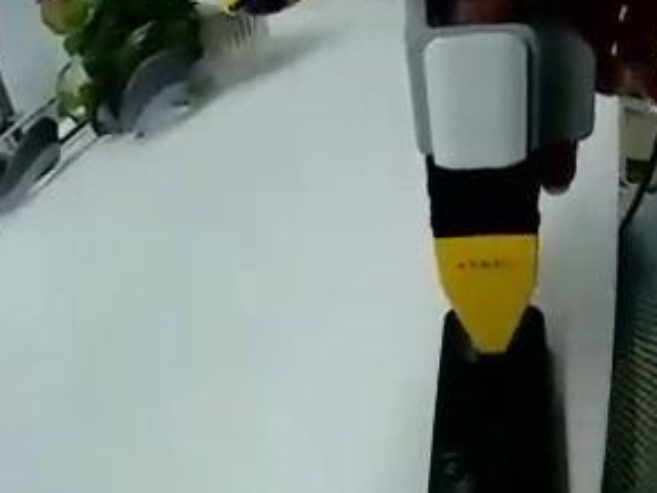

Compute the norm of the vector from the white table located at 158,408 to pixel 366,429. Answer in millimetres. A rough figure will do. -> It's about 96 mm.
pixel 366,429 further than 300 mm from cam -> No.
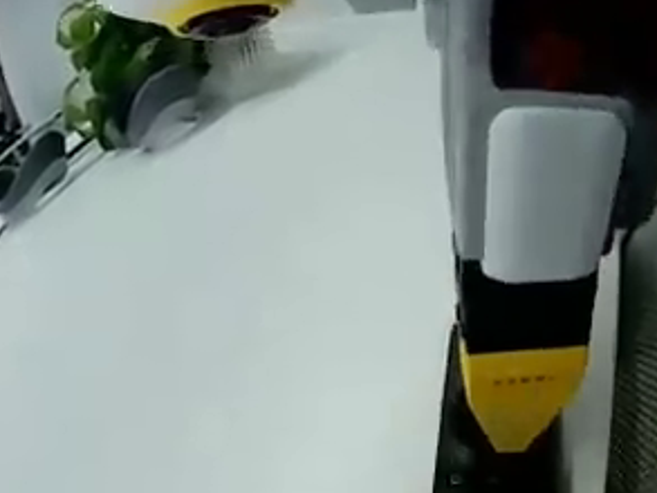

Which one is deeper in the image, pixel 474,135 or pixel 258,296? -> The farther one is pixel 258,296.
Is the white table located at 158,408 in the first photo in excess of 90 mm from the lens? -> Yes.
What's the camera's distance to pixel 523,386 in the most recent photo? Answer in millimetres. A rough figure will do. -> Close to 89 mm.
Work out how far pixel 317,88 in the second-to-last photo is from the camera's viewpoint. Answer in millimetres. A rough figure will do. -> Depth: 449 mm.
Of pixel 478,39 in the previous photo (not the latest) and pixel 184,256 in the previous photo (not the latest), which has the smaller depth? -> It looks like pixel 478,39 in the previous photo (not the latest) is nearer.
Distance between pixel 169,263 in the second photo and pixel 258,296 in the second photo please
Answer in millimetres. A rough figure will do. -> 93 mm
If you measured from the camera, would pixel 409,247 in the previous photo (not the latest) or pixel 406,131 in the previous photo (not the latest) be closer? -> Pixel 409,247 in the previous photo (not the latest) is nearer the lens.
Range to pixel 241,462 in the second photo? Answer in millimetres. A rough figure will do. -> It's 159 mm away.
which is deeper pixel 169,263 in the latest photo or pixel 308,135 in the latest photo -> Pixel 308,135 in the latest photo, I'd say.
